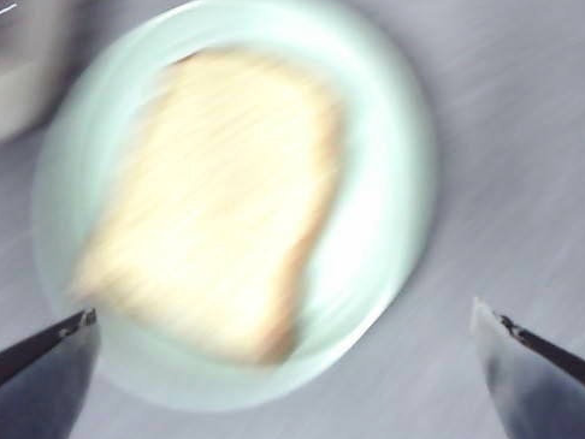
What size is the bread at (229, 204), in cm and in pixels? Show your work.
Physical size: about 14.5 cm
Edges: (171, 335), (291, 65)
Size in pixels = sqrt((291 - 171)^2 + (335 - 65)^2) = 295 px
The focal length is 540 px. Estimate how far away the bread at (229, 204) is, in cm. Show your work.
Depth = focal length * physical size / size in pixels = 540 * 14.5 / 295 = 26.5 cm
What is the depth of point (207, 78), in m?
0.272
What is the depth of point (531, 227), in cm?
22.8
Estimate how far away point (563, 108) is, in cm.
22.9
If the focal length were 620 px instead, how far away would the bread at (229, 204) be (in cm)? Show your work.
Depth = focal length * physical size / size in pixels = 620 * 14.5 / 295 = 30.5 cm
